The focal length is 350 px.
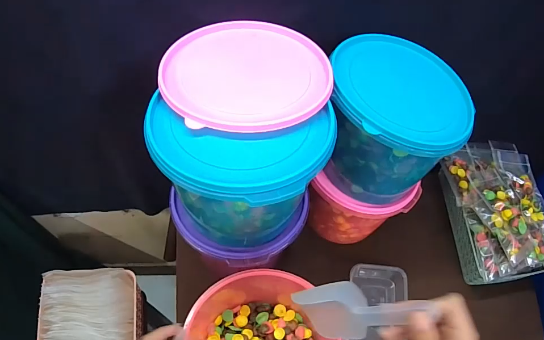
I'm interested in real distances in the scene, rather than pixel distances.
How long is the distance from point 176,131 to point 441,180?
643 millimetres

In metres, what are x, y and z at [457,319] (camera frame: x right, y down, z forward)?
(0.142, 0.104, 0.215)

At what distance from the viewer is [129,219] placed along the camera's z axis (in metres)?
0.883

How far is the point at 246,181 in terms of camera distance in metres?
0.341

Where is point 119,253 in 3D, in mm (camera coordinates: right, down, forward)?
(-497, 265, 1038)

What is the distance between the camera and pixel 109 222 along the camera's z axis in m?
0.879

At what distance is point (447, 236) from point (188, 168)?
612 millimetres

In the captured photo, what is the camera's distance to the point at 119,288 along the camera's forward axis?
0.596 metres

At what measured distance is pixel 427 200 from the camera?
0.750 m

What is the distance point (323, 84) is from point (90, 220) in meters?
0.761

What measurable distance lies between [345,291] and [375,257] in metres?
0.429

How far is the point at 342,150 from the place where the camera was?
0.460 metres

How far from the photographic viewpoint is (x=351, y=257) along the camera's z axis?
67.4 centimetres

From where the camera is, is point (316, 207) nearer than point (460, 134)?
No

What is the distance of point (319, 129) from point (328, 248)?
359mm

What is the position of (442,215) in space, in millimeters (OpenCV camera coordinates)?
(393, 90, 726)

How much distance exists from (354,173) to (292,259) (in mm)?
239

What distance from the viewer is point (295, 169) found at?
1.153ft

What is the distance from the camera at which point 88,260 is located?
1064 mm
